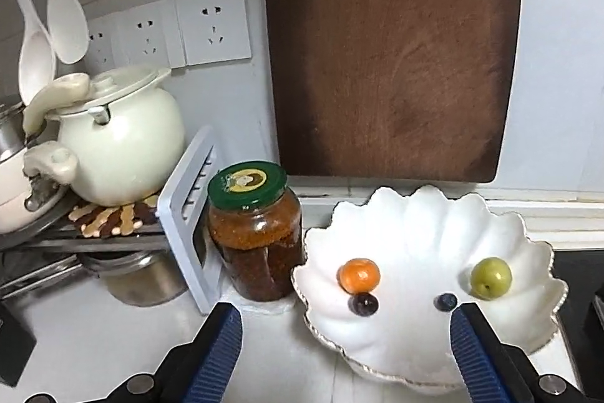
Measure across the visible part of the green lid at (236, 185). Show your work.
Actual span ≈ 8.1 cm
Edge pixels: (208, 187), (286, 183)
Span in the image = sqrt((286 - 208)^2 + (187 - 183)^2) = 78 px
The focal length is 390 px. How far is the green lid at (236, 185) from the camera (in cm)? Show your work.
Distance = focal length * actual span / span in the image = 390 * 8.1 / 78 = 40.5 cm
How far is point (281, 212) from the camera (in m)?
0.385
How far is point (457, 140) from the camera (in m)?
0.430
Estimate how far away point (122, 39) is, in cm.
39.9
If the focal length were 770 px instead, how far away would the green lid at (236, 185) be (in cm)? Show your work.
Distance = focal length * actual span / span in the image = 770 * 8.1 / 78 = 80.0 cm
